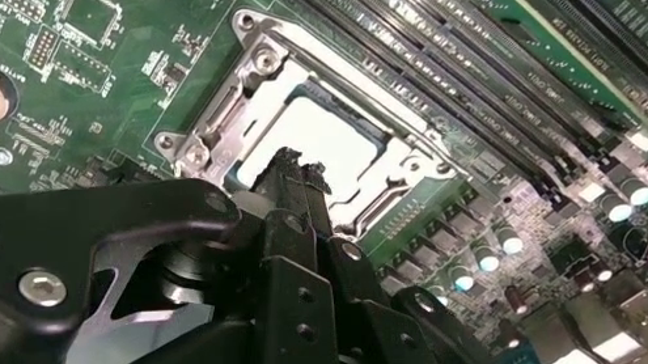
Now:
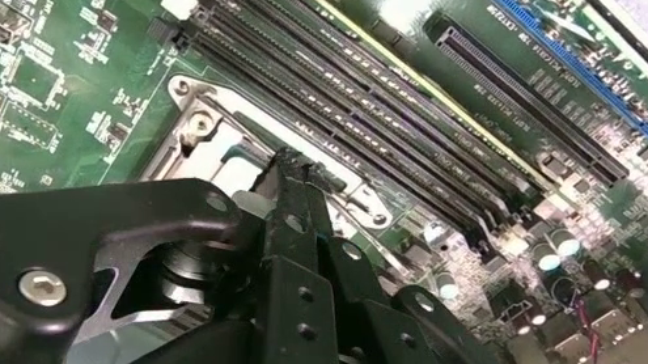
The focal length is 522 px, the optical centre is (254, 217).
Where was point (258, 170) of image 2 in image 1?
[323, 112]
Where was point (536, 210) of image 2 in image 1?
[613, 153]
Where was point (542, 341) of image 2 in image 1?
[604, 300]
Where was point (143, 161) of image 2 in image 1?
[199, 105]
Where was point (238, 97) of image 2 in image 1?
[305, 33]
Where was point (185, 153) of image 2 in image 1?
[246, 95]
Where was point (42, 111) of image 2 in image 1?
[96, 51]
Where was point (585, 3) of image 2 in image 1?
out of view
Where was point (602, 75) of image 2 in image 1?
out of view
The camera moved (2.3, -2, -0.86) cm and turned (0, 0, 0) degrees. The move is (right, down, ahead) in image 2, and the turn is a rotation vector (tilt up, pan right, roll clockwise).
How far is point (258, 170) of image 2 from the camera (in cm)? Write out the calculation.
Match in image 1: (323, 112)
Lens distortion: small
Corrected for the turn = (323, 112) rotated by (0, 0, 0) degrees = (323, 112)
Parallax in x = 323 - 258 = 65 px
Pixels from centre = 323 - 254 = 69 px
Depth = (focal length * move right - pixels from centre * move ahead) / parallax = (522 * 2.3 - 69 * (-0.86)) / 65 = (1200.6 - (-59.34)) / 65 = 1259.94 / 65 = 19.4 cm
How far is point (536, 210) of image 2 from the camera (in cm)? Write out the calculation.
Match in image 1: (613, 153)
Lens distortion: small
Corrected for the turn = (613, 153) rotated by (0, 0, 0) degrees = (613, 153)
Parallax in x = 613 - 536 = 77 px
Pixels from centre = 613 - 254 = 359 px
Depth = (focal length * move right - pixels from centre * move ahead) / parallax = (522 * 2.3 - 359 * (-0.86)) / 77 = (1200.6 - (-308.74)) / 77 = 1509.34 / 77 = 19.6 cm
